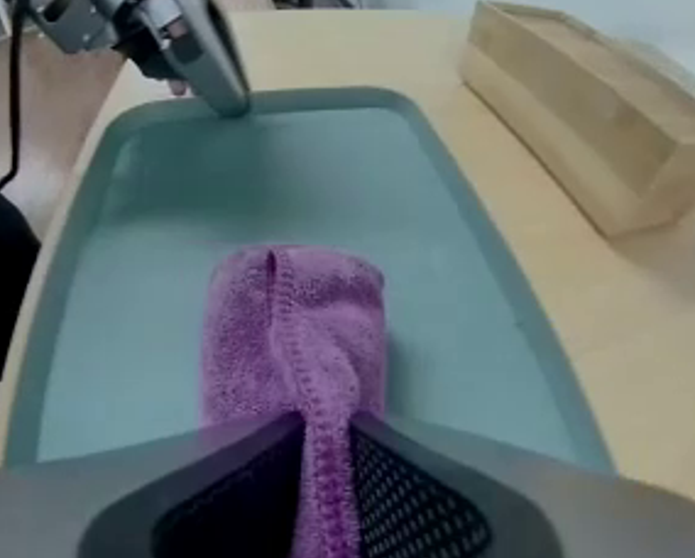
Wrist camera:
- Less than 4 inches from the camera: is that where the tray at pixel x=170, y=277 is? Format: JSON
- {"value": false}
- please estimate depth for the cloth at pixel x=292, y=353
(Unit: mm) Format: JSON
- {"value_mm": 113}
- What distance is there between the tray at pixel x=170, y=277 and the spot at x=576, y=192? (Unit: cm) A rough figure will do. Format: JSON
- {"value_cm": 27}
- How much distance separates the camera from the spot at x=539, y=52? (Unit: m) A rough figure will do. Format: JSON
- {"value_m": 0.23}
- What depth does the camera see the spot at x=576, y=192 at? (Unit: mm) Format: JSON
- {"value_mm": 232}
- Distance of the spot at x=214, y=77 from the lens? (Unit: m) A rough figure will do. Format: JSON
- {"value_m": 0.22}
